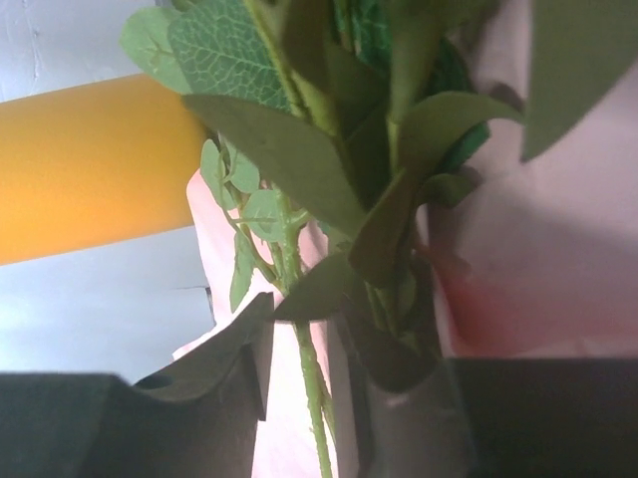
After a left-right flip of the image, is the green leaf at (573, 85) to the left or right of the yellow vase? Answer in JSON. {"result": "left"}
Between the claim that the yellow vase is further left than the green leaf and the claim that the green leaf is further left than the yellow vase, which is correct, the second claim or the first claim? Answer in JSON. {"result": "the first claim"}
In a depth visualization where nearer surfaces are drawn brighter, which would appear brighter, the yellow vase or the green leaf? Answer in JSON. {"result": "the green leaf"}
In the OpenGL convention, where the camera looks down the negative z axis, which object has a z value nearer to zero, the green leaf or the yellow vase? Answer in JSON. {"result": "the green leaf"}
